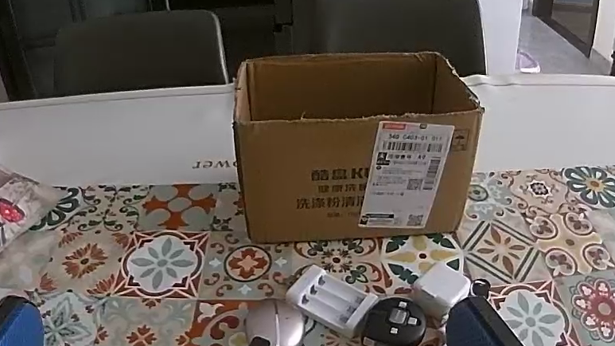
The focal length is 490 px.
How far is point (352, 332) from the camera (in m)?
0.41
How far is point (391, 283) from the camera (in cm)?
46.1
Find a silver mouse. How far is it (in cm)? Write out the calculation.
Position in the image: (270, 319)
Endpoints: (247, 309), (301, 342)
Size in pixels = sqrt((301 - 247)^2 + (342 - 309)^2) = 63 px
Actual size: about 5.6 cm
Depth = focal length * actual size / size in pixels = 490 * 5.6 / 63 = 43.6 cm
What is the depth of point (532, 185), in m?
0.56
